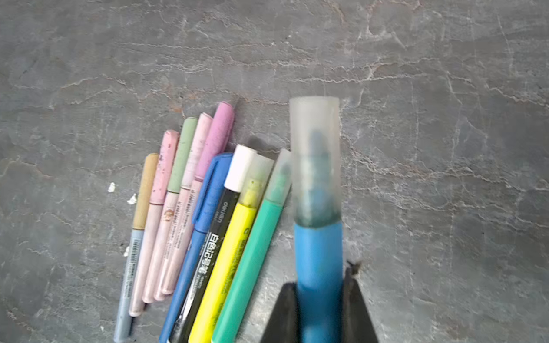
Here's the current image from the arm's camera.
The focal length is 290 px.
<question>Depth of the blue pen seen at (319, 256) from the viewer?</question>
<answer>9 cm</answer>
<question>How far back from the lens is the point at (115, 231)?</question>
<answer>29 cm</answer>
<question>How much distance separates the camera from the point at (495, 240)?</question>
<answer>16 cm</answer>
<question>is the point at (237, 171) closer than 10 cm to the camera</question>
<answer>no</answer>
<question>the depth at the point at (423, 255)?</question>
<answer>17 cm</answer>
<question>Q: distance between the blue pen seen at (319, 256) and the point at (423, 255)?</question>
<answer>12 cm</answer>
<question>Between the point at (237, 171) and the point at (495, 240), what's the distance?</question>
<answer>17 cm</answer>
<question>Let me know how far beyond the point at (408, 123) the point at (238, 262) sits along the viewing direction.</question>
<answer>4 cm</answer>
